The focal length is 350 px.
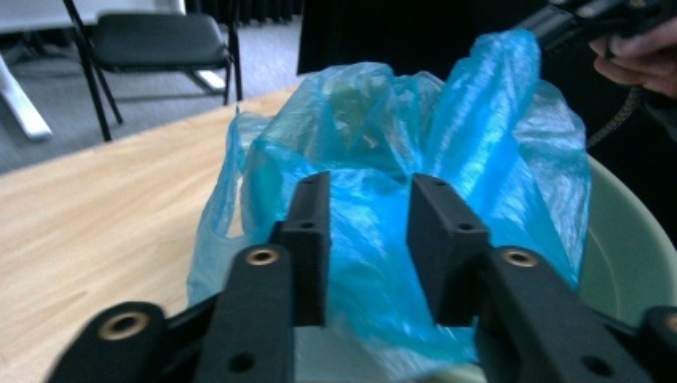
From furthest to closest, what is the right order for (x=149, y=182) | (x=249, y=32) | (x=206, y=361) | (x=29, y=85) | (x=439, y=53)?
(x=249, y=32) > (x=29, y=85) > (x=439, y=53) > (x=149, y=182) > (x=206, y=361)

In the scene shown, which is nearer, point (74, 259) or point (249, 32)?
point (74, 259)

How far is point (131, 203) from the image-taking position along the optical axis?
38.3 centimetres

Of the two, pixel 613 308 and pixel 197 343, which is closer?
pixel 197 343

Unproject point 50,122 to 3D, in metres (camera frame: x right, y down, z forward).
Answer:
(-1.152, -0.279, 1.374)

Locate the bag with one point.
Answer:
(376, 208)

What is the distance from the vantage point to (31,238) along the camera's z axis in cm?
33.3

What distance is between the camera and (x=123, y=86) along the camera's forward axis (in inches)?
63.04

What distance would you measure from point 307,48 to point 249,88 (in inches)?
16.52

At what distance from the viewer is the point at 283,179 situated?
0.155 metres

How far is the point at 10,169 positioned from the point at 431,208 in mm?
1572

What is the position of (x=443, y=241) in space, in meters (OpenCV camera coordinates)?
(0.024, 0.011, 0.078)

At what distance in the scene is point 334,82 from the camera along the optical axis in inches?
7.97

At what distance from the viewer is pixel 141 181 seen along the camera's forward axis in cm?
40.9

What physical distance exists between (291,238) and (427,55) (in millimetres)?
1484

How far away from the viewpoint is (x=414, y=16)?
135.7 cm

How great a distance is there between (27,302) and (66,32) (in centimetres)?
199.9

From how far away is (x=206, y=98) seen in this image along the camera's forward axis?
1.680 metres
